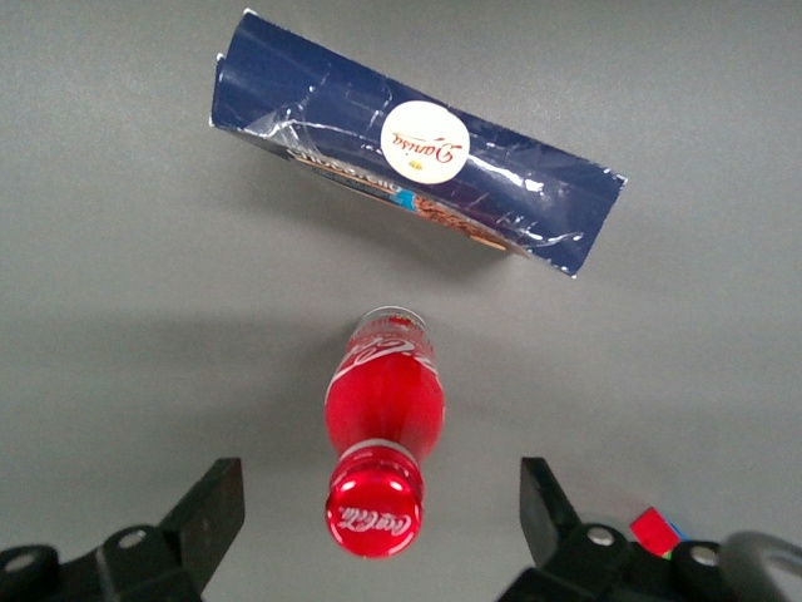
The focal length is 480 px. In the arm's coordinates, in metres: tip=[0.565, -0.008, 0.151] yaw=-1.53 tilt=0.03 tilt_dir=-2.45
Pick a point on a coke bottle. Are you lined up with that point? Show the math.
Coke bottle: at (380, 433)
Going straight down, the gripper lands at: (376, 467)
Offset right in the image ≈ 0.000 m
Offset up in the image ≈ 0.007 m
Image right, in the arm's axes = (cos(yaw), sin(yaw)) = (cos(-1.53), sin(-1.53)) = (0.041, -0.999)
Image up, in the arm's axes = (-sin(yaw), cos(yaw)) = (0.999, 0.041)
Move = offset right * image right + offset up * image up = 0.000 * (0.041, -0.999) + 0.007 * (0.999, 0.041) = (0.007, 0.000) m
New position = tip + move = (0.565, -0.008) + (0.007, 0.000) = (0.572, -0.008) m
Distance to move = sqrt(0.007^2 + 0.000^2) = 0.007 m
Lined up (within 0.02 m)? 0.007 < 0.02, so yes
